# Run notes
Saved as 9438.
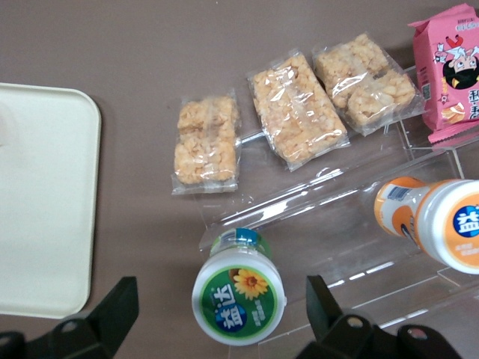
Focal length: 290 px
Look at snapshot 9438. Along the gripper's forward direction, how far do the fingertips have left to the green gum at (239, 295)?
Approximately 8 millimeters.

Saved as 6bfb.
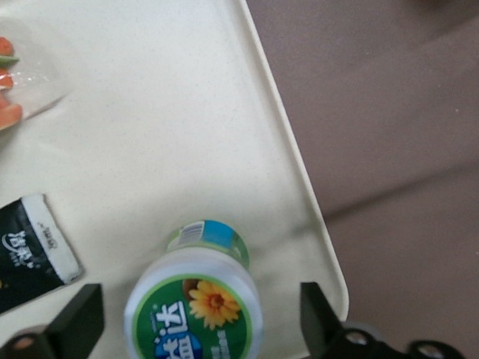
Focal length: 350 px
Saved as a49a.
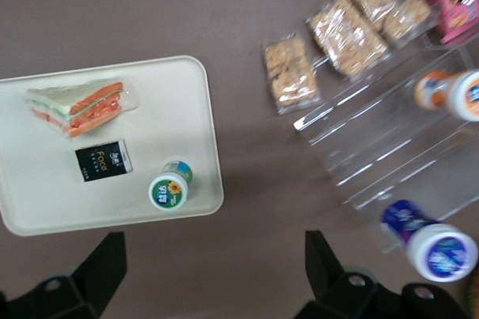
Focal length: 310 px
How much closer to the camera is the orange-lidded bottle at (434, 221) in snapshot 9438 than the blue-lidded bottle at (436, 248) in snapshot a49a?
126 millimeters.

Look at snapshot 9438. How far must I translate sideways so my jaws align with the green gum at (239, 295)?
Right 8 millimeters.

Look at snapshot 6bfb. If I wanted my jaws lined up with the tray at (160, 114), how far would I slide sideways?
Left 30 millimeters.

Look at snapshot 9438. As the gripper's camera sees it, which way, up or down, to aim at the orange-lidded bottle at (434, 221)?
Up.

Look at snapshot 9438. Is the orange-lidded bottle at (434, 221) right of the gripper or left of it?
Right.

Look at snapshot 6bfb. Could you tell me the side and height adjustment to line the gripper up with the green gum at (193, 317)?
Left 3 millimeters, down 3 millimeters.

